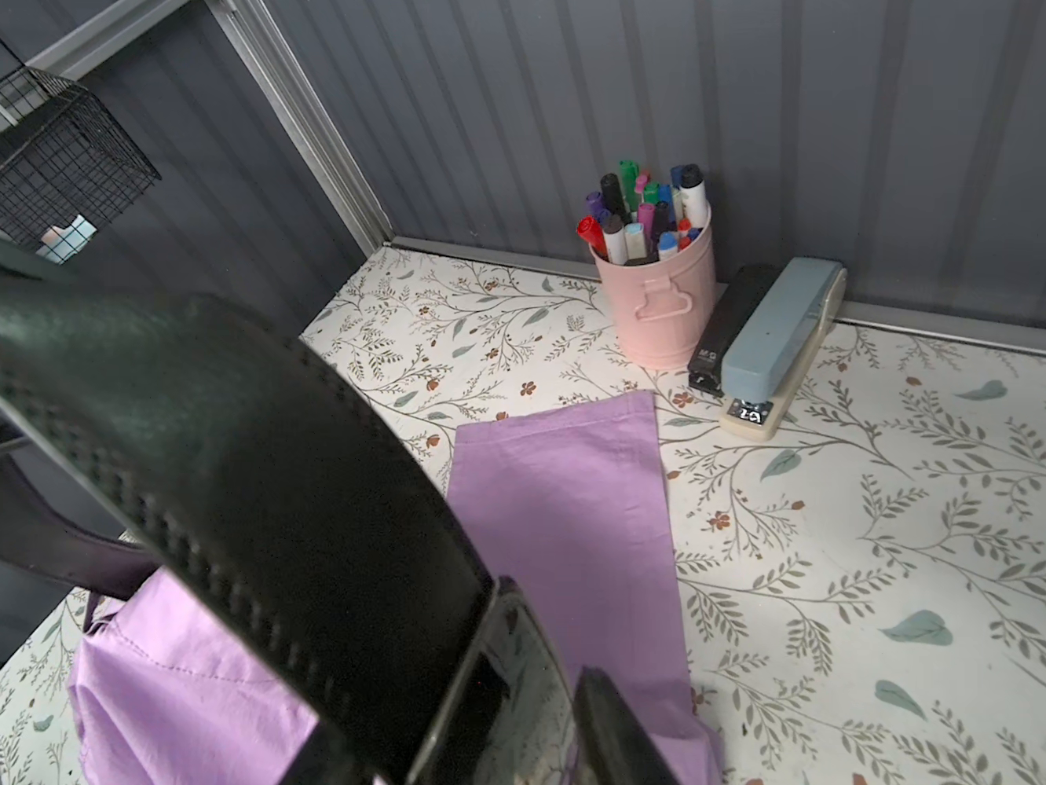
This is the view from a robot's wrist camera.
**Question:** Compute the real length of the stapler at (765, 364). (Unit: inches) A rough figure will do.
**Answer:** I'd guess 6 inches.

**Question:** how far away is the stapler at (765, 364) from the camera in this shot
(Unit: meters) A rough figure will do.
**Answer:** It's 0.36 meters away.

